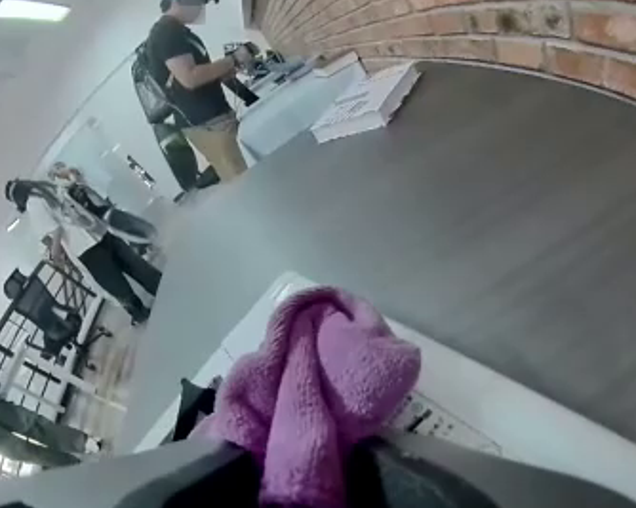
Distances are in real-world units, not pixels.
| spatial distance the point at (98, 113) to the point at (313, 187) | 458 cm |
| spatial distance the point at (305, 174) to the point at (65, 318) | 322 cm |
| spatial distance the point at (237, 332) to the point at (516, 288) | 21 cm |
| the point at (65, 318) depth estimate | 231 cm |
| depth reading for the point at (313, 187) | 48 cm |
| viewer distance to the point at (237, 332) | 19 cm |
